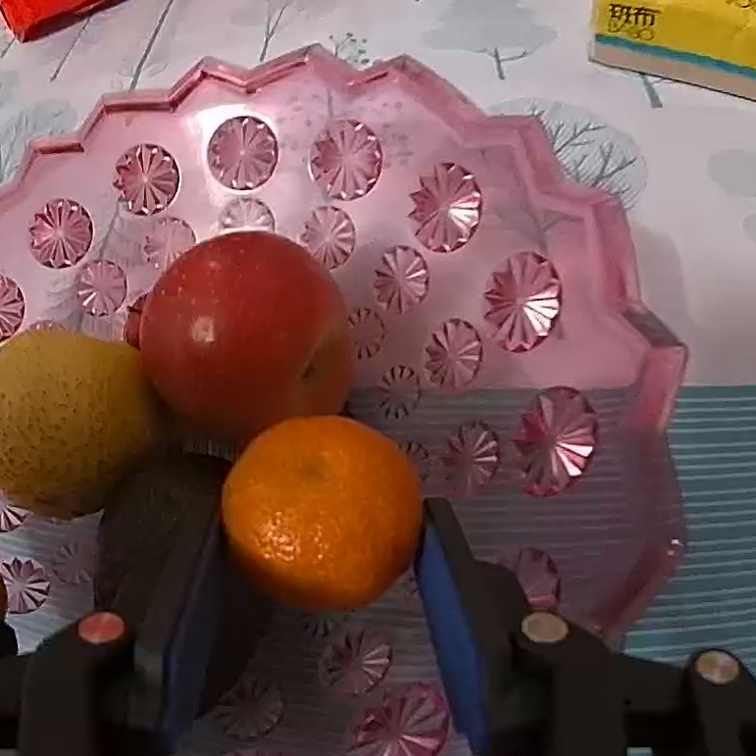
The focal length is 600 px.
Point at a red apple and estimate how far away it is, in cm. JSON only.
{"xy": [244, 339], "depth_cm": 16.0}
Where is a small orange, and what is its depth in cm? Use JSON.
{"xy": [320, 503], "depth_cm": 10.3}
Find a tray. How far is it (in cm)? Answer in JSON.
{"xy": [516, 361], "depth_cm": 16.6}
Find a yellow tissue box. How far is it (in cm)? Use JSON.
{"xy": [680, 12], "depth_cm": 20.7}
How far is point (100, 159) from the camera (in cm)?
22.6
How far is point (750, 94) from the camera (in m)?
0.223
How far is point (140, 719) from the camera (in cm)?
6.4
